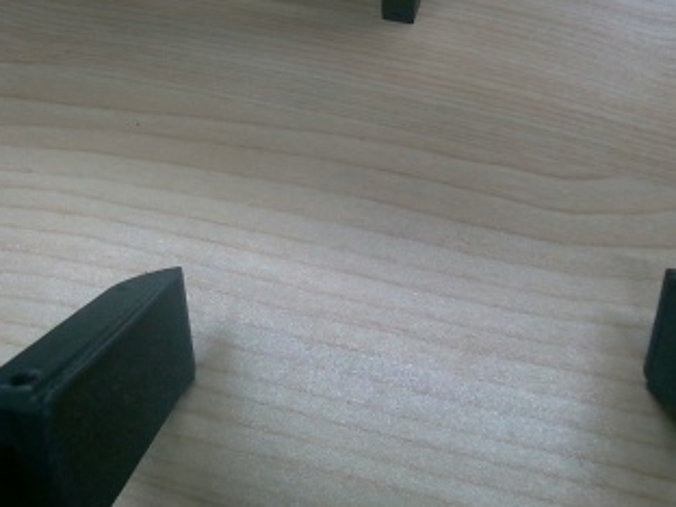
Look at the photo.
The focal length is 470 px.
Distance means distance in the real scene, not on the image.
How far is the spot at (460, 87) to the spot at (544, 423)?
=> 8.3 centimetres
Can you estimate how far the spot at (495, 241) is from the spot at (131, 209)?
=> 8.2 centimetres
What depth would a depth sensor at the camera report for the spot at (495, 241)?
=> 10.0 centimetres
Judge whether the spot at (105, 100) lies more than 20 centimetres away from the camera. (Y/N)
=> N
